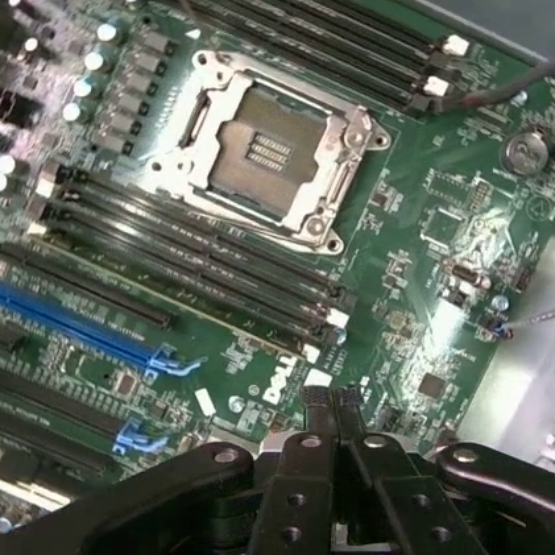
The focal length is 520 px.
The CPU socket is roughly 9 centimetres across.
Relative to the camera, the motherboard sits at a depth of 25 centimetres.
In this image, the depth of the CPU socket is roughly 25 centimetres.
